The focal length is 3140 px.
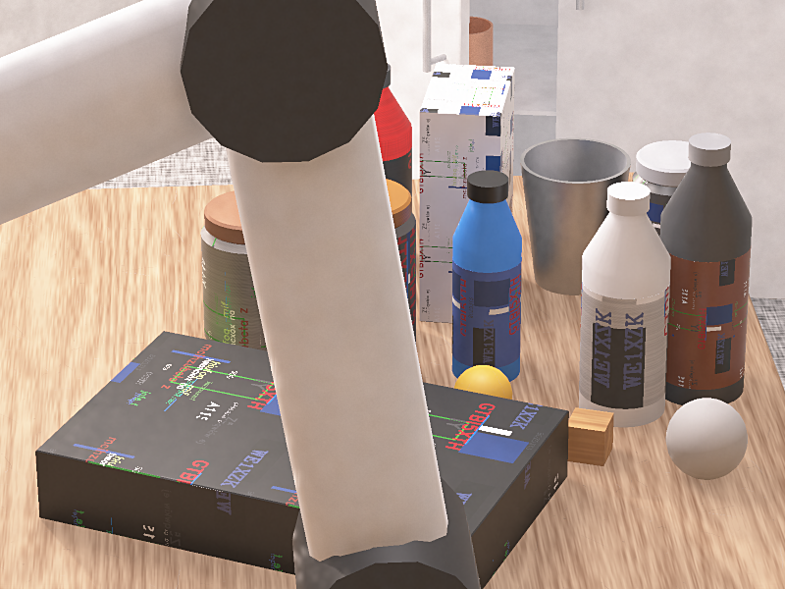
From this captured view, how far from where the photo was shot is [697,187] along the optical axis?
7.306 ft

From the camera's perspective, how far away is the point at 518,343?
231.9 cm

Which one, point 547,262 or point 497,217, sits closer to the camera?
point 497,217

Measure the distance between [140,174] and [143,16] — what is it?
9.824 ft

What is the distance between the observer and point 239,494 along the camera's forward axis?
2.072m

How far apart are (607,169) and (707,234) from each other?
250 mm

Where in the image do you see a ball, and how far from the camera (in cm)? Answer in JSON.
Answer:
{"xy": [706, 439], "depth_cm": 215.9}

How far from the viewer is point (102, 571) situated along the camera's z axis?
208.8 centimetres

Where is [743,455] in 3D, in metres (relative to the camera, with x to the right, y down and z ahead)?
(0.243, 0.111, 2.178)

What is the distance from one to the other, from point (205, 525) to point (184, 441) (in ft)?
0.231

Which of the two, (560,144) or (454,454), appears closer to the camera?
(454,454)

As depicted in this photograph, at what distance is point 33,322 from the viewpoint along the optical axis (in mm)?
2413

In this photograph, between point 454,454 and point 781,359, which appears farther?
point 781,359

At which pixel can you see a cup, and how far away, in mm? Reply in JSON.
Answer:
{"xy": [567, 204], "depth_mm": 2404}

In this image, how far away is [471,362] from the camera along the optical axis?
231.1 centimetres

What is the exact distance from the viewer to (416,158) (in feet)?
13.046

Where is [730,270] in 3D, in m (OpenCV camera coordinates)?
(0.241, -0.017, 2.240)

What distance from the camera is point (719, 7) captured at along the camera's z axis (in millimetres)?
4056

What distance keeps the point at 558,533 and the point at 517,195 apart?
544mm
